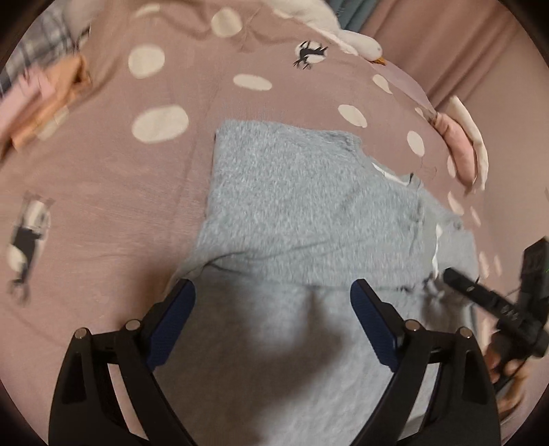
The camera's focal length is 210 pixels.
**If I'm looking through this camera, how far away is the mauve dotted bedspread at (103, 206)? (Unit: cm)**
12.9 centimetres

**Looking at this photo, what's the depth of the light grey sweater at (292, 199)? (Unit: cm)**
18.6 centimetres

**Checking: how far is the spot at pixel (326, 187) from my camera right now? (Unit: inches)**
8.3 inches

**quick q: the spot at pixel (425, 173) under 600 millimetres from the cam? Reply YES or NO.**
YES

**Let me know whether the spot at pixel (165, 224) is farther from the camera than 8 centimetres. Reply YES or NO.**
YES

